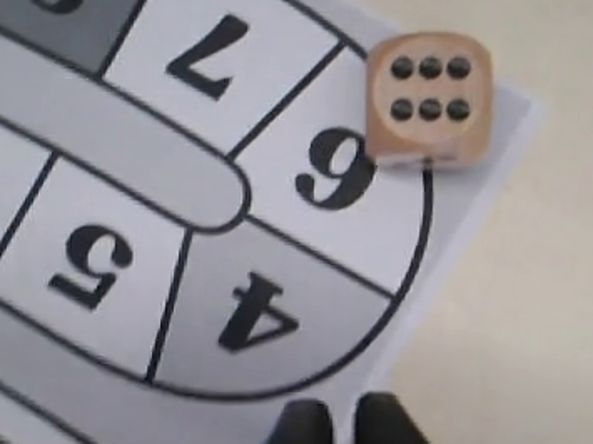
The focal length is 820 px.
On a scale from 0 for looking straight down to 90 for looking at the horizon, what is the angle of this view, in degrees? 8 deg
